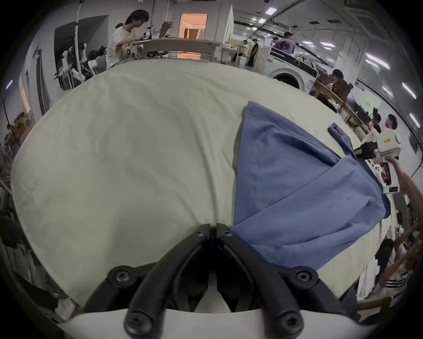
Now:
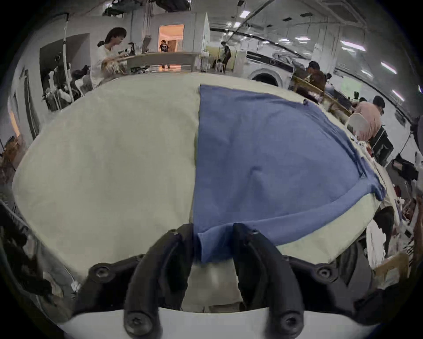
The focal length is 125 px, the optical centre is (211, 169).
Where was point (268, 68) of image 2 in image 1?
[291, 69]
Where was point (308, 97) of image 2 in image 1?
[328, 105]
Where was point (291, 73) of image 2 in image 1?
[314, 78]
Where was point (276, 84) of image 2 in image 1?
[297, 86]
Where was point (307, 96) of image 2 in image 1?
[326, 104]
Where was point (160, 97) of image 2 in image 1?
[165, 89]
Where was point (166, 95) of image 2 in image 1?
[173, 86]
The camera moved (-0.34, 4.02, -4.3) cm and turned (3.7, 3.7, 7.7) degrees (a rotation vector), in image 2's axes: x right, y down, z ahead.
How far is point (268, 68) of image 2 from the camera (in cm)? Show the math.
Match in image 1: (291, 69)
Lens distortion: too large to triangulate
Depth by eye ≈ 94.4 cm
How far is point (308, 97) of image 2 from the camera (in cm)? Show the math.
Match in image 1: (328, 105)
Lens distortion: too large to triangulate
Depth by eye ≈ 164.8 cm
